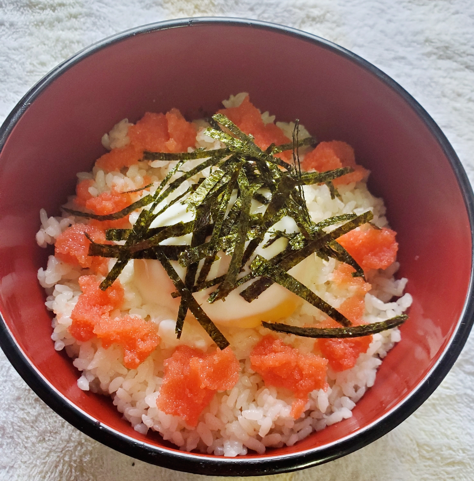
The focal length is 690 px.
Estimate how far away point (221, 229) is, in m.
0.211
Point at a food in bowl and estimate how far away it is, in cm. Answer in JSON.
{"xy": [224, 280], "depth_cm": 20.9}
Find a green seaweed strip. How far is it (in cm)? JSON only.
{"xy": [338, 330], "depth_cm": 20.9}
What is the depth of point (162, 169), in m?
0.242
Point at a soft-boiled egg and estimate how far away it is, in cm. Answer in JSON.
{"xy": [233, 301], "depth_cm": 21.3}
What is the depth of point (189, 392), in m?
0.205
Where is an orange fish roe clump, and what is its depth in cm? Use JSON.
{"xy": [352, 312], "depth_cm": 22.1}
